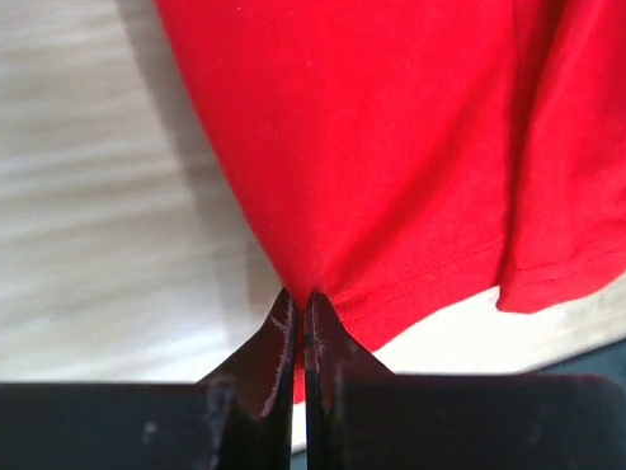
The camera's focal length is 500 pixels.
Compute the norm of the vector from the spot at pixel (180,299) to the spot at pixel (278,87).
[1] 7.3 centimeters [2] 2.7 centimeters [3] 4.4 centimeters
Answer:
[1] 7.3 centimeters
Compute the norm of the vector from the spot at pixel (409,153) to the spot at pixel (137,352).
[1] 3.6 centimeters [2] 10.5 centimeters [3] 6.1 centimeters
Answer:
[2] 10.5 centimeters
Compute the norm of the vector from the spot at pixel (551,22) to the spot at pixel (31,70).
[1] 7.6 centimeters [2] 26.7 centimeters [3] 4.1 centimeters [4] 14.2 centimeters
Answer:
[4] 14.2 centimeters
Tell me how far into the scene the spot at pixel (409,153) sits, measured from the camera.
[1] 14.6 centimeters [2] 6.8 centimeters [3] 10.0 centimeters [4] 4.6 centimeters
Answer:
[1] 14.6 centimeters
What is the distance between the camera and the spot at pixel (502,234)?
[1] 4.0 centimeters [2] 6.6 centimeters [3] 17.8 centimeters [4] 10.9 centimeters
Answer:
[3] 17.8 centimeters
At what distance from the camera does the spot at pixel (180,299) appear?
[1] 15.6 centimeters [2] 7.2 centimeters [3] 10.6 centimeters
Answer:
[1] 15.6 centimeters
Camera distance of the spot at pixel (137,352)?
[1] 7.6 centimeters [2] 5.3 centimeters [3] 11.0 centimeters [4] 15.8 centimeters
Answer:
[4] 15.8 centimeters
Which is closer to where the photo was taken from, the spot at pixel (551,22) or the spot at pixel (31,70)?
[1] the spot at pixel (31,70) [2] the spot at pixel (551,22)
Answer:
[1] the spot at pixel (31,70)
